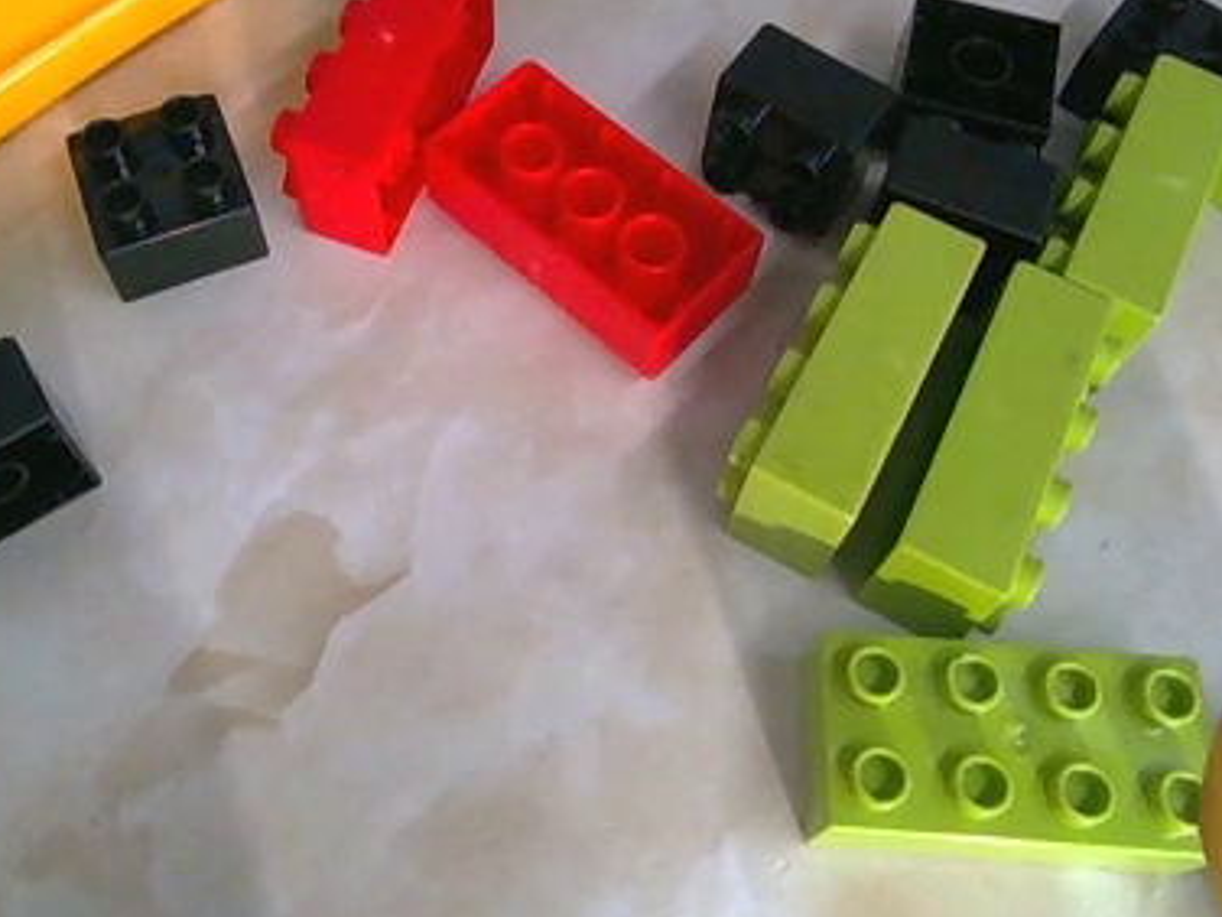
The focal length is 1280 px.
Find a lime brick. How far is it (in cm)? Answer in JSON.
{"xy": [1018, 739], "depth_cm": 20.4}
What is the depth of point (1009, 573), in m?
0.21
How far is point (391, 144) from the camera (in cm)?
24.9
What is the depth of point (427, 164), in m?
0.26
